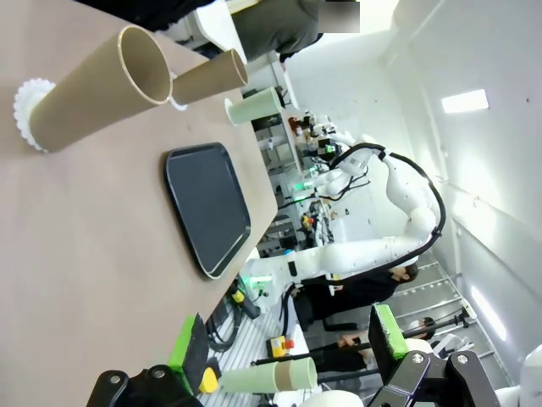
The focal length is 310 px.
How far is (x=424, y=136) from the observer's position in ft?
13.649

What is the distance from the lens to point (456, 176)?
3.630 metres

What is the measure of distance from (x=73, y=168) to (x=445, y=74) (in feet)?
13.276

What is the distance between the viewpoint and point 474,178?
10.584ft

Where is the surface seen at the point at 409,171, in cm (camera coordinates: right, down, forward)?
(53.2, -14.2, 110.6)

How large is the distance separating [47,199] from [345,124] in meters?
4.773

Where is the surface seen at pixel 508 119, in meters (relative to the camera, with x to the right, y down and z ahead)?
(2.350, -0.878, 2.318)

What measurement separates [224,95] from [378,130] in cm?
406.9

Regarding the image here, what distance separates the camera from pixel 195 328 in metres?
0.119

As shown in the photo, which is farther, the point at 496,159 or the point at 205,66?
the point at 496,159

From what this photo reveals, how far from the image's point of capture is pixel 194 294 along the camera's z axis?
51.6cm

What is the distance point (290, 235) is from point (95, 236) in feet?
7.706

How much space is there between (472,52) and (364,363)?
130.19 inches

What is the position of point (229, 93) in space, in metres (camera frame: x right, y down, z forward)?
(-0.150, -0.401, 1.021)

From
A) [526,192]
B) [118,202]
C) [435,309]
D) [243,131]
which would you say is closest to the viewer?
[118,202]

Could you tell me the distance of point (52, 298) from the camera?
0.249 meters

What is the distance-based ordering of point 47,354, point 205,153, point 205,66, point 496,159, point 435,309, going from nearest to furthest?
point 47,354 < point 205,66 < point 205,153 < point 496,159 < point 435,309

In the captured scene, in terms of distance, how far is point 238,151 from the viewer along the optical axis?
0.969 m

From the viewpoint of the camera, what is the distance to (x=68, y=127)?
258 millimetres

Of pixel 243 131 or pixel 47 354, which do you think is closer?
pixel 47 354

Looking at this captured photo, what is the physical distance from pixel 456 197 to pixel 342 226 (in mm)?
2278

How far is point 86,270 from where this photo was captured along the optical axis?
30.9 centimetres
